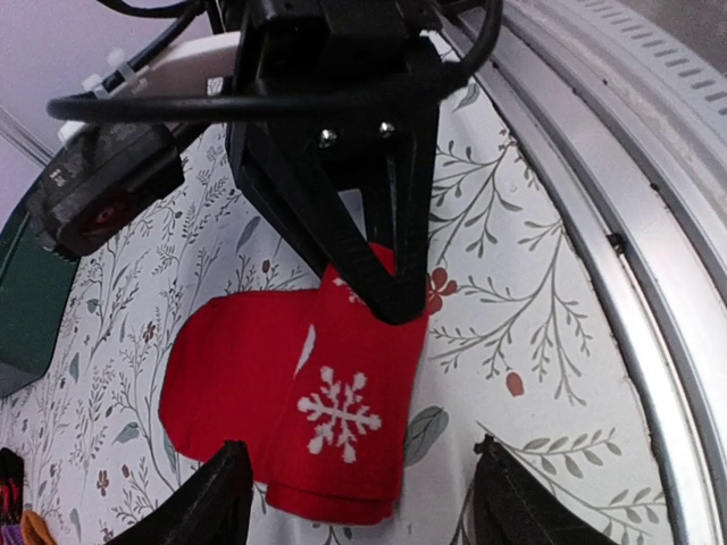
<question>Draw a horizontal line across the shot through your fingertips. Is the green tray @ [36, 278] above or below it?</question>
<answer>Above.</answer>
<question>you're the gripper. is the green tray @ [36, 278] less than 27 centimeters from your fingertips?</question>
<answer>Nope.</answer>
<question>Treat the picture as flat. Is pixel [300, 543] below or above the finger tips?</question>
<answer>Below.</answer>
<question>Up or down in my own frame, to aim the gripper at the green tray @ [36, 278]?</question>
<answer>Down.</answer>
